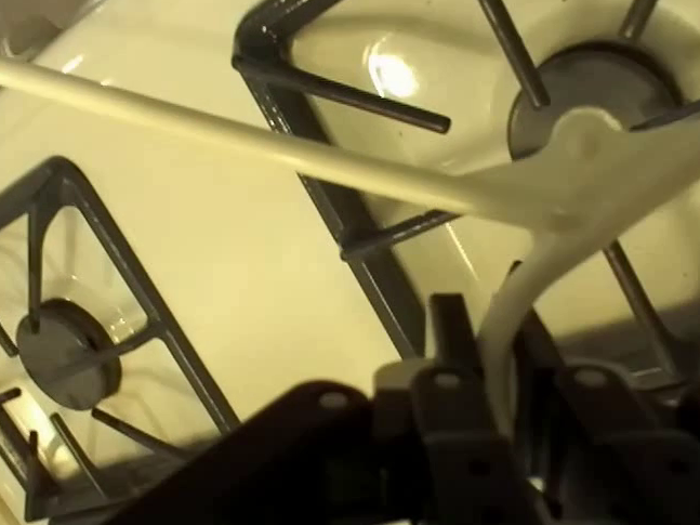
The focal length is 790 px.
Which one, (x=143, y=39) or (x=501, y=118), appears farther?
(x=143, y=39)

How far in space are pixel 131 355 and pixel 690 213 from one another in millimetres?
361

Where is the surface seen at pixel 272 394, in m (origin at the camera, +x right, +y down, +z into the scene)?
(-0.047, 0.080, 0.482)

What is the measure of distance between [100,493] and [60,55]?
34.5 cm

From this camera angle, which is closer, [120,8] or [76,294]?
[120,8]

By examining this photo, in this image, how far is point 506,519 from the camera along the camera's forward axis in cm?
9.0

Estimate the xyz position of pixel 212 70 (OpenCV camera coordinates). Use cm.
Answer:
(-6.8, -9.5, 39.2)

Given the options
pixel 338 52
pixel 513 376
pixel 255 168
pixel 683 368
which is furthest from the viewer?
pixel 255 168

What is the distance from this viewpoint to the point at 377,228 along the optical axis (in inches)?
15.36

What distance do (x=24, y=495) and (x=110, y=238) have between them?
0.31 metres

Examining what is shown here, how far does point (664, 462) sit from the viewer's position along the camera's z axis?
10.0 centimetres

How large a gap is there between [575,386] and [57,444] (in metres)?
0.57

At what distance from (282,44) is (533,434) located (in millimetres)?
275

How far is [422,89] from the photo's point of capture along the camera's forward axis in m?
0.36

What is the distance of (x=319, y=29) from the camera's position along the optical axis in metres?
0.37

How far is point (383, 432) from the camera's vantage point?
0.12m

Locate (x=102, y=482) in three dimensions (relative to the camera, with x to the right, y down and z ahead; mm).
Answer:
(-189, 168, 605)

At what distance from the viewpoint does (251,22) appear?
0.36 metres

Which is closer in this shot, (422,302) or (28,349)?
(422,302)

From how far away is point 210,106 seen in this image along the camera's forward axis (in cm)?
40.2

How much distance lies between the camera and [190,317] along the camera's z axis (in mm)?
483

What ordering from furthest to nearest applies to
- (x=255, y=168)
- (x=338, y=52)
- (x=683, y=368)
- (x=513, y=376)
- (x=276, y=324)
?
(x=276, y=324) → (x=255, y=168) → (x=338, y=52) → (x=683, y=368) → (x=513, y=376)

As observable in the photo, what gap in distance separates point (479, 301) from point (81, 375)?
299mm
